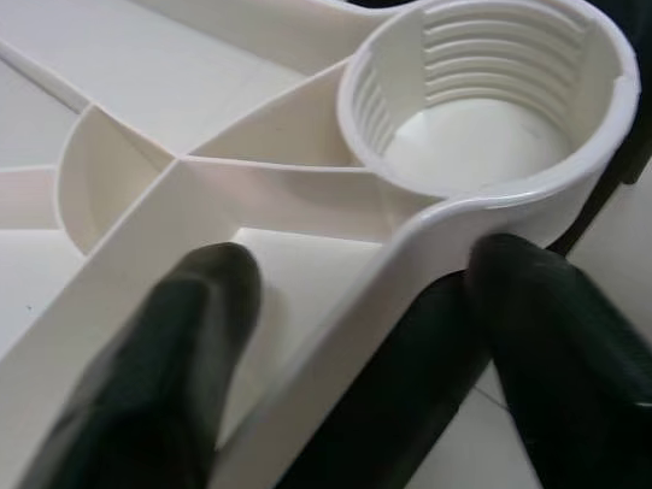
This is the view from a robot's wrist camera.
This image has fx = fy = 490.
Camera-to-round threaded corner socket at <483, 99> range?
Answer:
about 10.7 centimeters
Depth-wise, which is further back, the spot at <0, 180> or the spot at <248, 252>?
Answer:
the spot at <0, 180>
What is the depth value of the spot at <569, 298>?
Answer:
about 7.3 centimeters
